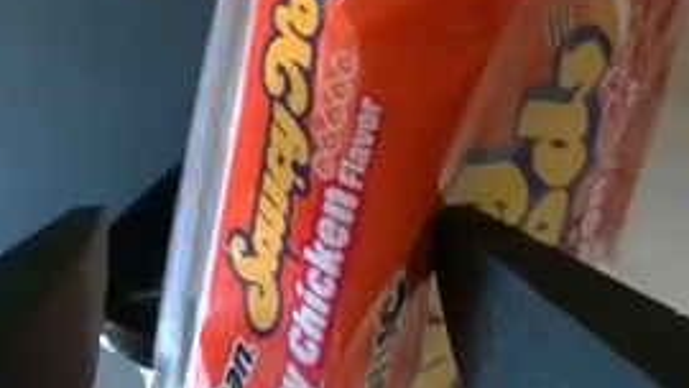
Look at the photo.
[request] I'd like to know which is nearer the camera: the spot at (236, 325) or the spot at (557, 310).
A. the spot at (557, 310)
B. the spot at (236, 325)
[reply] A
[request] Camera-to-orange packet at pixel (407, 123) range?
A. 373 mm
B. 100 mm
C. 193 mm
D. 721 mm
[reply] B
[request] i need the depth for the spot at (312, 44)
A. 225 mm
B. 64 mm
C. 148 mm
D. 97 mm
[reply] D
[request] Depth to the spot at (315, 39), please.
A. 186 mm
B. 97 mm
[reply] B
